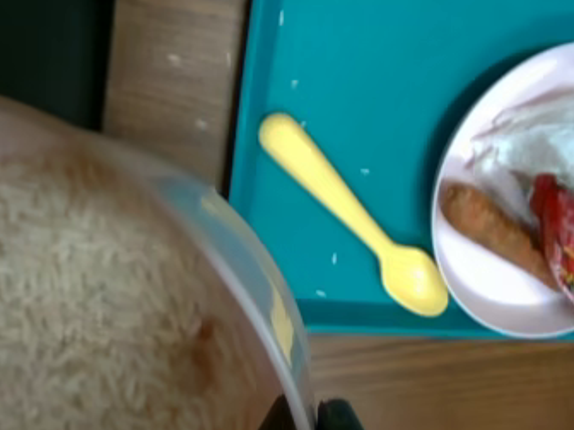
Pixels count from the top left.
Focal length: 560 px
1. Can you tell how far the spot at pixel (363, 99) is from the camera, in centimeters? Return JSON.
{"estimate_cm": 30.7}
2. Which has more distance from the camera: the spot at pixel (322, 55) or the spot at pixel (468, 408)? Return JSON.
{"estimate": "spot at pixel (468, 408)"}
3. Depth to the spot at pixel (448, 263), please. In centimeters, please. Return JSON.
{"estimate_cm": 33.5}
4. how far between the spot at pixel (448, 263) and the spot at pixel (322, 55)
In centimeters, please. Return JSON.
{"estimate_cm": 14.5}
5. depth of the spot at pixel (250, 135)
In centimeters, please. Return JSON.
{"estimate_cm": 29.3}
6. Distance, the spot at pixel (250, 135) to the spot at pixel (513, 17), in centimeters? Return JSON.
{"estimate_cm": 16.5}
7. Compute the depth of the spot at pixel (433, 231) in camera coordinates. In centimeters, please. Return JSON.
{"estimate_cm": 31.3}
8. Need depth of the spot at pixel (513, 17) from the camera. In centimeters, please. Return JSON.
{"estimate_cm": 31.1}
